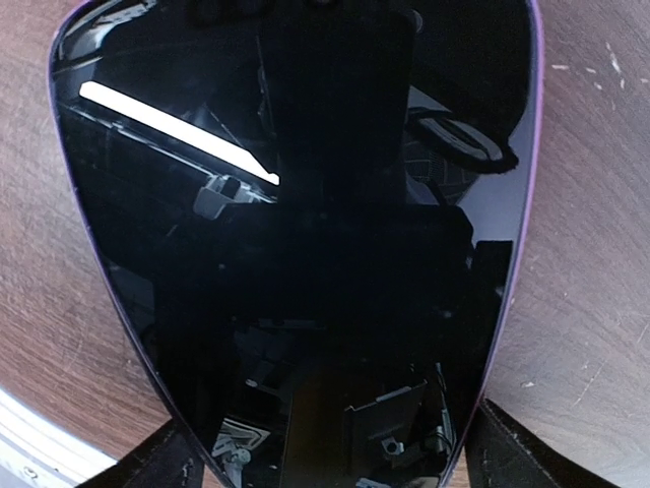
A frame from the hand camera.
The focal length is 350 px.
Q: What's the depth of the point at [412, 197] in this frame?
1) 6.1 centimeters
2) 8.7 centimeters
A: 1
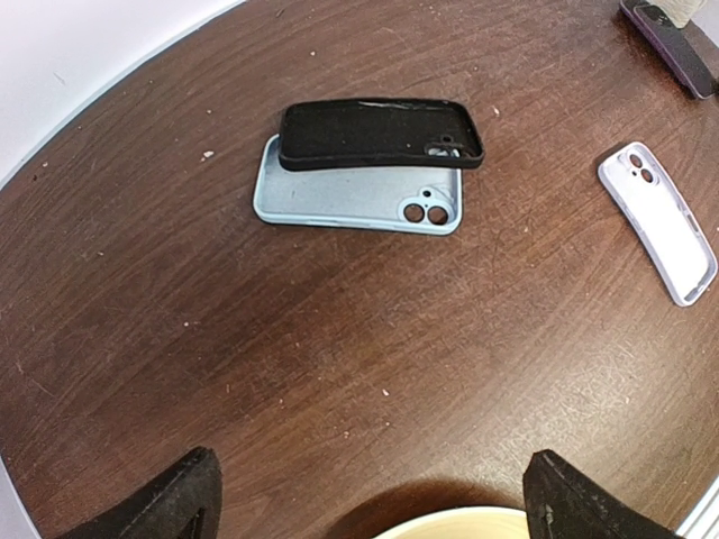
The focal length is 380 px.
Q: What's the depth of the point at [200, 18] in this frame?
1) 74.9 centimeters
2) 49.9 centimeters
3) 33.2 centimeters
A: 3
